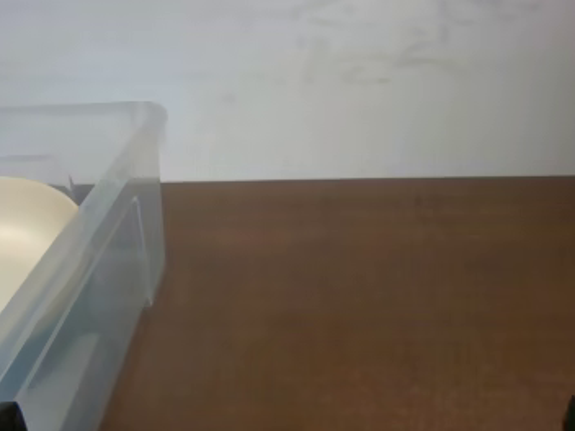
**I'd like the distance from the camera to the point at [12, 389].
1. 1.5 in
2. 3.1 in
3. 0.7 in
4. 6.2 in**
4

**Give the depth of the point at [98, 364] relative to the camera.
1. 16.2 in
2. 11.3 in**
2

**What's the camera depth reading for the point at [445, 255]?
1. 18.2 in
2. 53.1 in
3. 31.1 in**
1

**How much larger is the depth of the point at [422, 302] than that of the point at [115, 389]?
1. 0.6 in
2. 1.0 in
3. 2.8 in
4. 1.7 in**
3

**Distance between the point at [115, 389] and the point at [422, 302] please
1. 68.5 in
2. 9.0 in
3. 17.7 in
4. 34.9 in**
2

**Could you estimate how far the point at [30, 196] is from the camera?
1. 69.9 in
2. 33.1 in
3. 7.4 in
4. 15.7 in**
4

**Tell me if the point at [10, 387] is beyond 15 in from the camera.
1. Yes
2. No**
2

